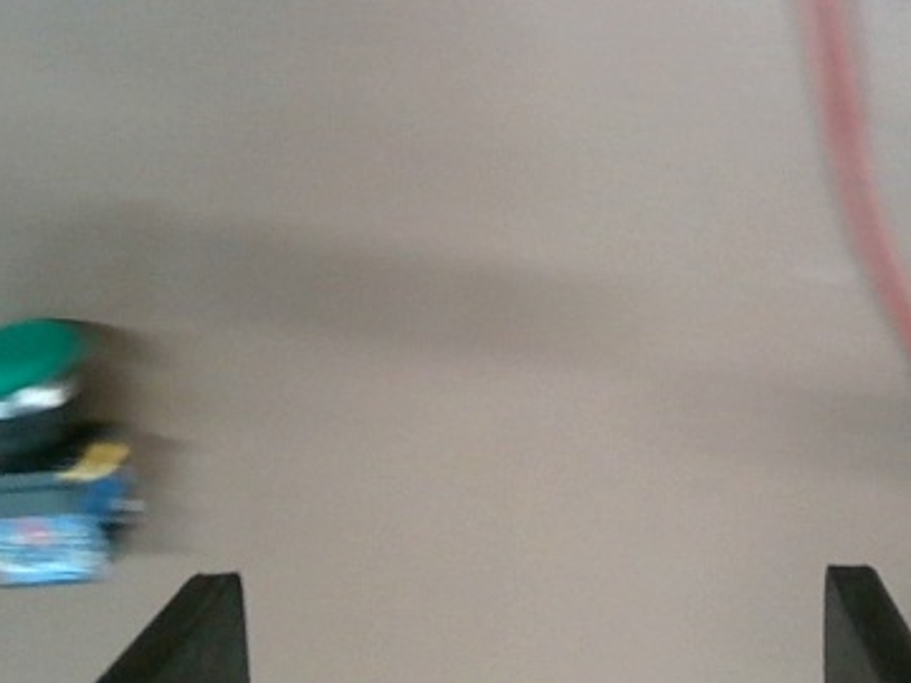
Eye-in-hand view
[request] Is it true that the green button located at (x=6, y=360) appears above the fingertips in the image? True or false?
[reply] True.
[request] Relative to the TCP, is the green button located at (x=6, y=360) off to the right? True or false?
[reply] False.
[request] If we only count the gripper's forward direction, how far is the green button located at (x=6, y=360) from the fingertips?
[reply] 0.126 meters in the pointing direction.
